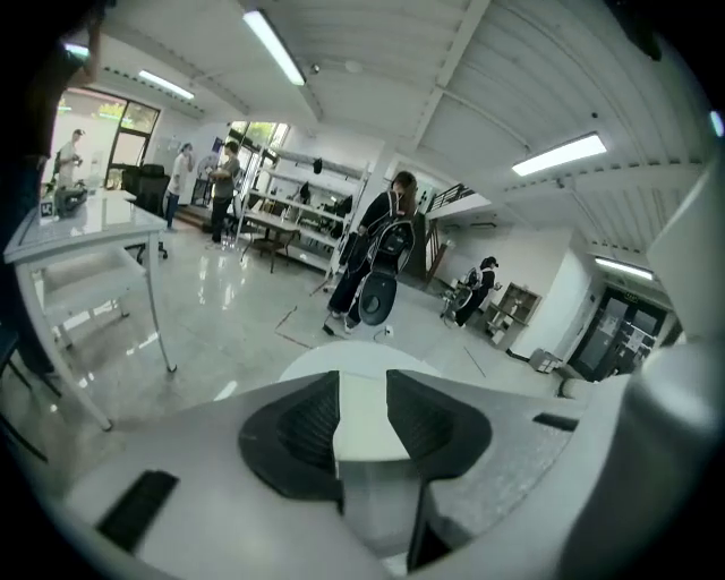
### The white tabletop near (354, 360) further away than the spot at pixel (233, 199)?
no

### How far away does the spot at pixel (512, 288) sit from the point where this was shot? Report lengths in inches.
124.7

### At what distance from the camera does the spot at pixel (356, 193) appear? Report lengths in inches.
97.9

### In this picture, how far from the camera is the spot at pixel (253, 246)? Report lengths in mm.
2778

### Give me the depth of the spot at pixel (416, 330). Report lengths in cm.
236.6

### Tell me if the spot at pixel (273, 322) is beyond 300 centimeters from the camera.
no

